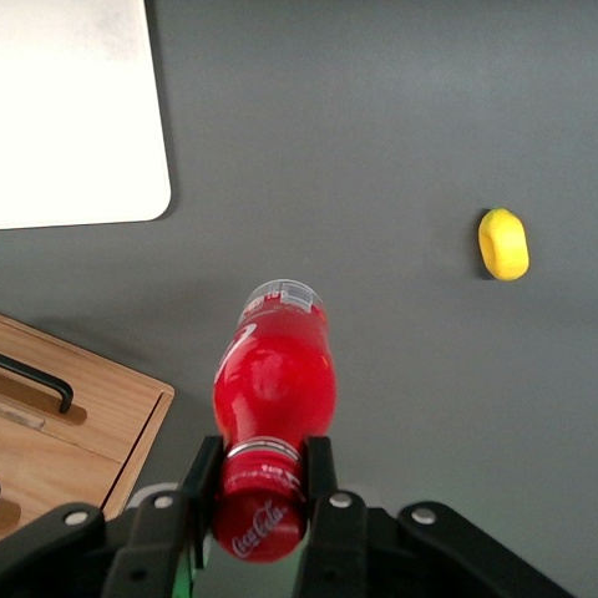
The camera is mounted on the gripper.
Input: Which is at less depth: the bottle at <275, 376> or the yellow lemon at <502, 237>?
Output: bottle
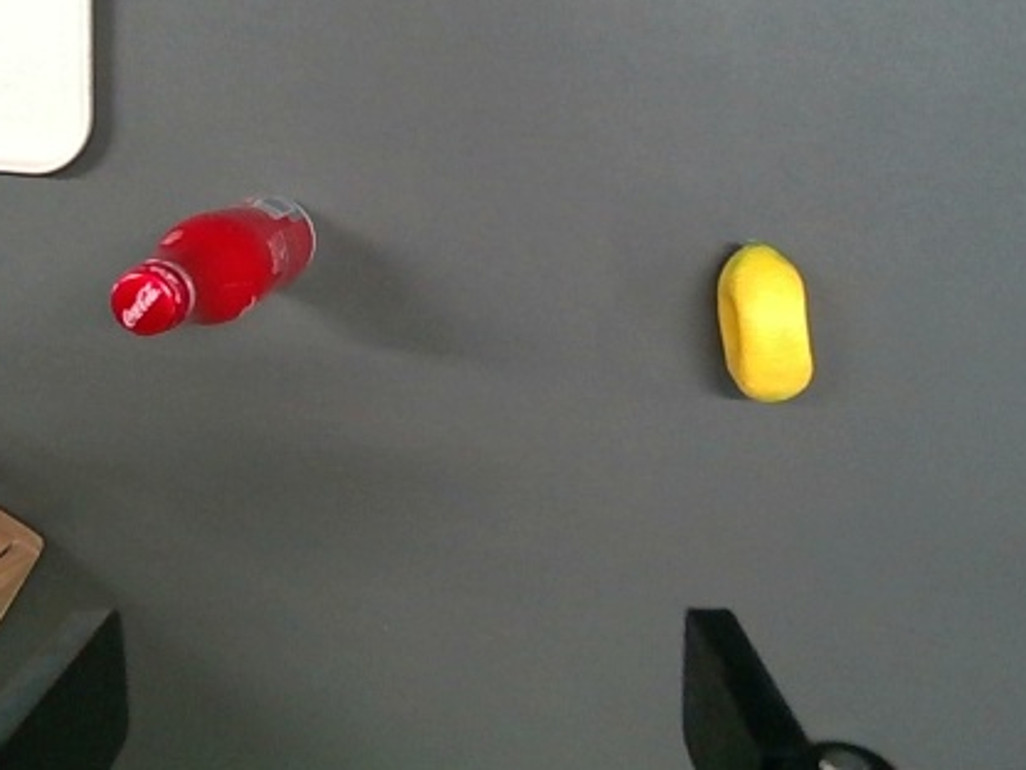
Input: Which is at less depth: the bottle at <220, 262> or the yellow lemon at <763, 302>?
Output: bottle
